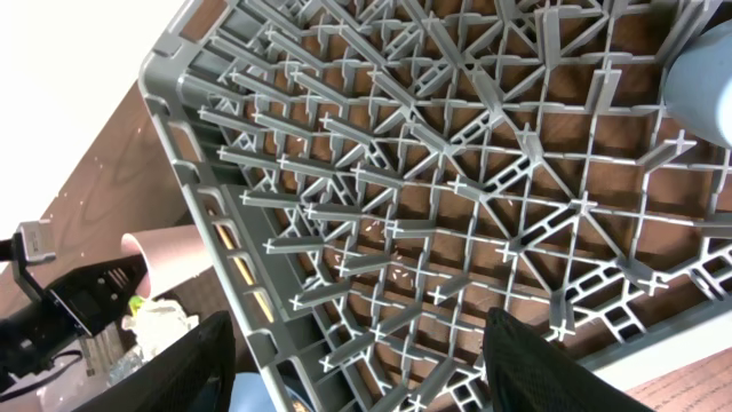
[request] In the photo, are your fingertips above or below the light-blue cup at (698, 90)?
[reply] Below.
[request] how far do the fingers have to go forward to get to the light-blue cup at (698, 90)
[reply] 133 mm.
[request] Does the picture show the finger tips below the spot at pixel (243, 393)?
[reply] No.
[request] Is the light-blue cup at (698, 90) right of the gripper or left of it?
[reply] Right.
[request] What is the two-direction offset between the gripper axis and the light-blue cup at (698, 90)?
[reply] Right: 178 mm, up: 44 mm.
